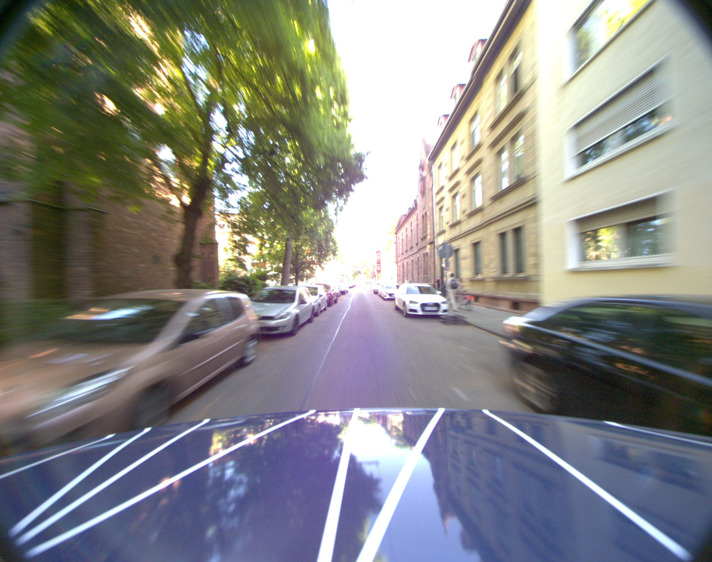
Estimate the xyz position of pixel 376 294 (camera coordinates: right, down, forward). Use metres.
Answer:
(2.40, 1.32, 31.75)

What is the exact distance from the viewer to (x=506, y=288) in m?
10.6

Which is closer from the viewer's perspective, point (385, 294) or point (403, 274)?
point (385, 294)

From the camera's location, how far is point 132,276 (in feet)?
48.2

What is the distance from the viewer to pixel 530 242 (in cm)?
895

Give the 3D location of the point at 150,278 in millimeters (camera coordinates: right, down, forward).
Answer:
(-13144, -343, 15853)

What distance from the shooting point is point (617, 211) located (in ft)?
19.6

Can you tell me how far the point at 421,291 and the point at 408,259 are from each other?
1985 cm

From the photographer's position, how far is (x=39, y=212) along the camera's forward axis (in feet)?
34.3

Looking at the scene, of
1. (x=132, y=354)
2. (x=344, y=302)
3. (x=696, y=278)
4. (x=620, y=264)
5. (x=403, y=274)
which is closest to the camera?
(x=132, y=354)

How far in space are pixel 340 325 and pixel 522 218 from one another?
800 cm

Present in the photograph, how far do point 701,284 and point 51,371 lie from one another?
934 cm

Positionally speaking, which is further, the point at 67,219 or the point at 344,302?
the point at 344,302

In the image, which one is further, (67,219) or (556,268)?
(67,219)

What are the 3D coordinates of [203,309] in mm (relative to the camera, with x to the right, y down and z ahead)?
(-2305, 392, 3749)

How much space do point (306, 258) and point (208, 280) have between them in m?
12.9

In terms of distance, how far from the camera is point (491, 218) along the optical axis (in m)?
11.6

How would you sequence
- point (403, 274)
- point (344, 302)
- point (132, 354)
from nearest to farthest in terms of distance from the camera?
1. point (132, 354)
2. point (344, 302)
3. point (403, 274)

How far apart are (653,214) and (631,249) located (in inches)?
34.5

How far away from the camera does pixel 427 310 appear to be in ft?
32.8

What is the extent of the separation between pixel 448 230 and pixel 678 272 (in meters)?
13.2

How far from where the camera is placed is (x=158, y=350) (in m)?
2.81

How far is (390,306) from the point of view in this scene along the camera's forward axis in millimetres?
16583
